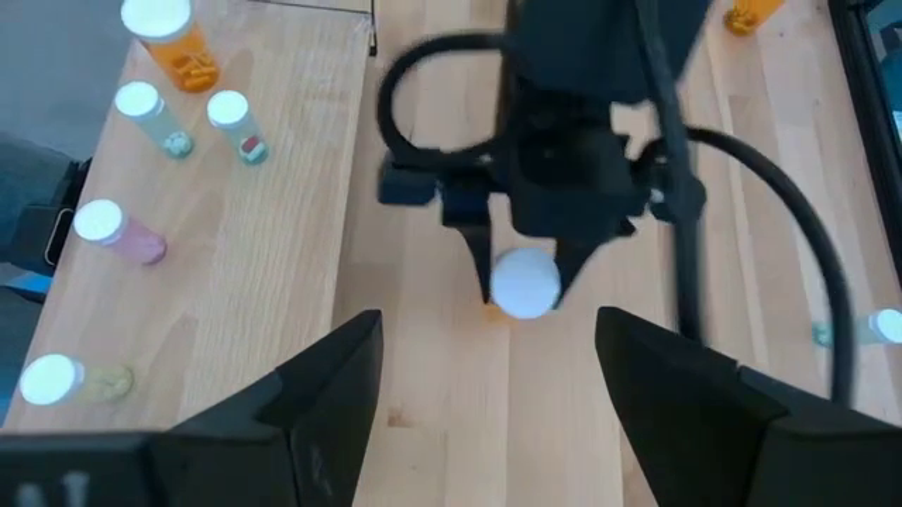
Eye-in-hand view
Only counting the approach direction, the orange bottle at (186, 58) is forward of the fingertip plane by 27.6 cm.
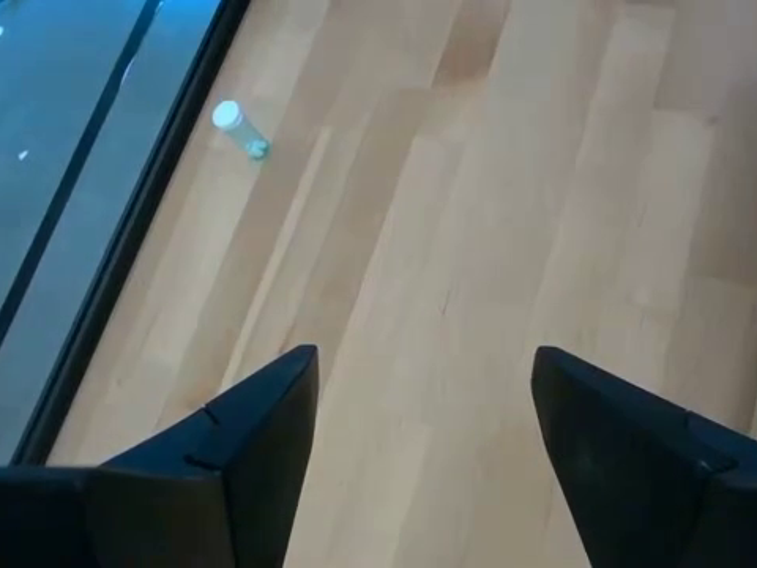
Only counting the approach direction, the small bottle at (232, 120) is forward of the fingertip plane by 37.3 cm.
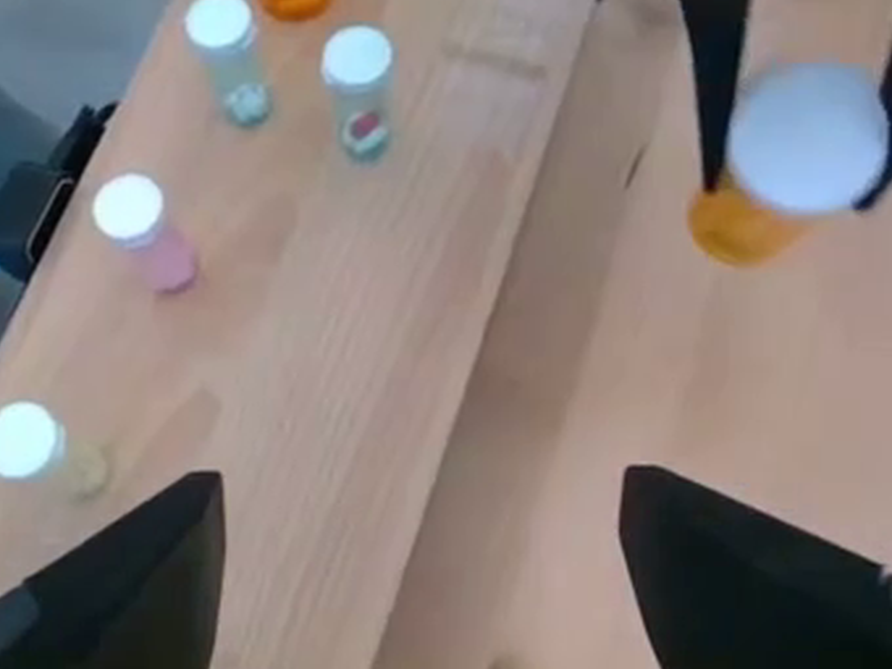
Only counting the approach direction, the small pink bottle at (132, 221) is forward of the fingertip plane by 21.5 cm.
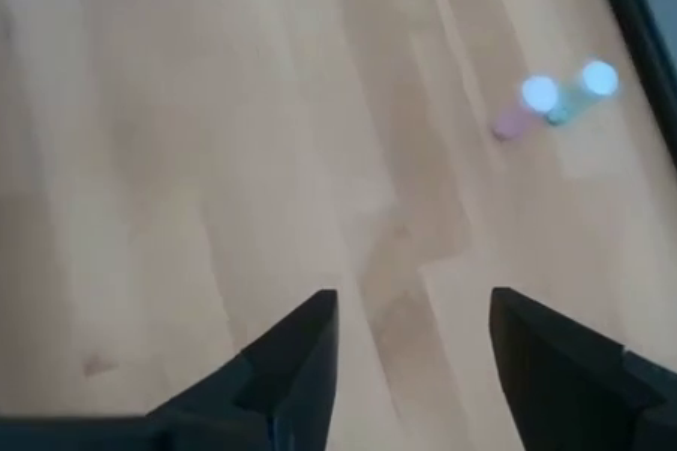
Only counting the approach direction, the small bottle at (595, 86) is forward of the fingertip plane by 26.0 cm.
